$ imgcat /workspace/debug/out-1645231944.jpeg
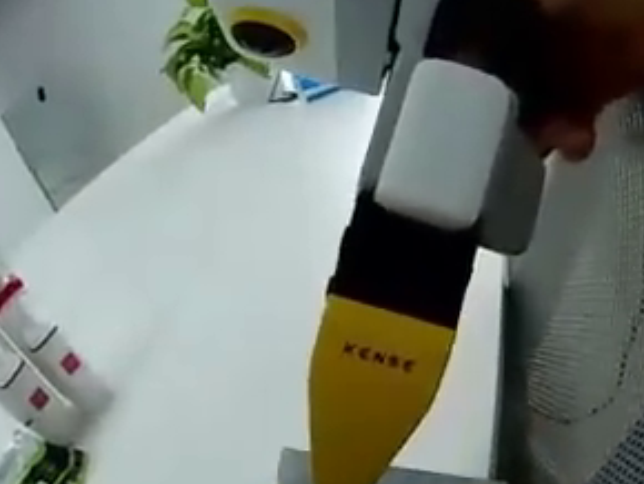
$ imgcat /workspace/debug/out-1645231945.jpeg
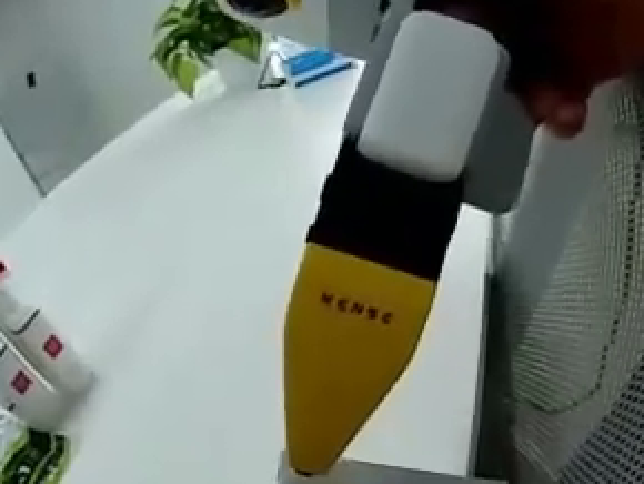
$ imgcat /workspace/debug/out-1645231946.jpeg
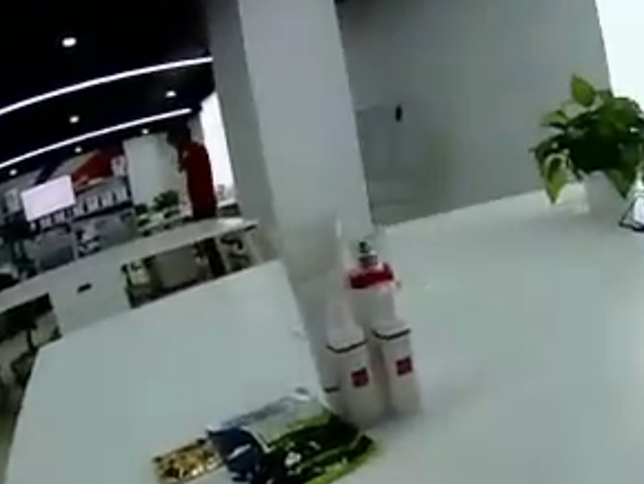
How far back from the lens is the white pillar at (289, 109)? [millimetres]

2810 millimeters.

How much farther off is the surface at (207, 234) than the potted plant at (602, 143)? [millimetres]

1557 millimeters.

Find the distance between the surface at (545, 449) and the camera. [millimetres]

287 millimeters.

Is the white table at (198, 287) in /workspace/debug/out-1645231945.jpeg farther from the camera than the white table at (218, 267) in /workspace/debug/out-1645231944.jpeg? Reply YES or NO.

NO.

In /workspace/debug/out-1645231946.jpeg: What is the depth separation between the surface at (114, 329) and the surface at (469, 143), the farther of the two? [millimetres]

2074 millimeters.

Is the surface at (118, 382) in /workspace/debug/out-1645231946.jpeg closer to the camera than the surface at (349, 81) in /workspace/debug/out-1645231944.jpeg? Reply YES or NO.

NO.

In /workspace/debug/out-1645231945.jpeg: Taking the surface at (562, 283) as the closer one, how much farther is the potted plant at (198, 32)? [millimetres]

807 millimeters.

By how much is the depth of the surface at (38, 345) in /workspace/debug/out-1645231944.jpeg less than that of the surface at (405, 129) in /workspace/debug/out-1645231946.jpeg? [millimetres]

3159 millimeters.

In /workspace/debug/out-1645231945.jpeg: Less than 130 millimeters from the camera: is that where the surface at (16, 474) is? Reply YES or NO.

NO.

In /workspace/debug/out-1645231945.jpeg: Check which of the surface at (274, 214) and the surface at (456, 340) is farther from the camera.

The surface at (274, 214).

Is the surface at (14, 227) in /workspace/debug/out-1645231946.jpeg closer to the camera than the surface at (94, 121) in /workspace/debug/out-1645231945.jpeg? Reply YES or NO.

NO.

